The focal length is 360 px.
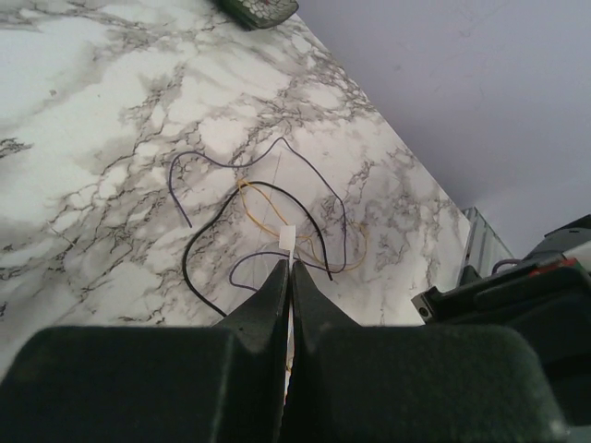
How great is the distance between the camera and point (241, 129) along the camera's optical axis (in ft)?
1.294

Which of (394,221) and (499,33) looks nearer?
(394,221)

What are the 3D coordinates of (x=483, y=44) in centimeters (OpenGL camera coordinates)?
(32.6, 30.8, -61.9)

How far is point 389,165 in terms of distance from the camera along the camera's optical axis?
58.4cm

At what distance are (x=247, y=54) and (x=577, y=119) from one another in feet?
1.812

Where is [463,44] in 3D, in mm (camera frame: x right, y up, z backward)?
(297, 315, -634)

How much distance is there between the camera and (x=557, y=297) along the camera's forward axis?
0.482ft

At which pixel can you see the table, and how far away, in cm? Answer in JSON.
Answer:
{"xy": [92, 111], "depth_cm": 28.8}

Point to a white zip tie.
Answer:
(287, 237)

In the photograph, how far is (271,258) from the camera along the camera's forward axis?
329 mm

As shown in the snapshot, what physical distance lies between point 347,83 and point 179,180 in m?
0.447

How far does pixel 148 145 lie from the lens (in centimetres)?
30.5

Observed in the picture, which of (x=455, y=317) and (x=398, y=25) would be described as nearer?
(x=455, y=317)

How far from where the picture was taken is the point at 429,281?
483mm

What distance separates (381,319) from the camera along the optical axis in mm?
382

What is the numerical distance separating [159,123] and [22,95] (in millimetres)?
100

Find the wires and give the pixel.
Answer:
(277, 189)

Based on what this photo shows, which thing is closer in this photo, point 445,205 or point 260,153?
point 260,153

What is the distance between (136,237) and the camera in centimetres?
25.9

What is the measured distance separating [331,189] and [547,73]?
1.478 ft
